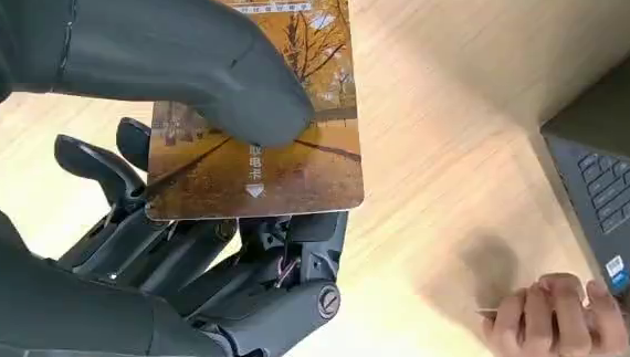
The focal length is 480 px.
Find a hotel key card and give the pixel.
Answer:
(303, 169)

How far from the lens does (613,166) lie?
36.4 cm

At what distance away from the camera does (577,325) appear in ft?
1.087

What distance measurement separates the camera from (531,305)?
35.8 cm

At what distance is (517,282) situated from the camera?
0.419 meters

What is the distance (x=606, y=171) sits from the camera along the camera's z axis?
1.195 feet
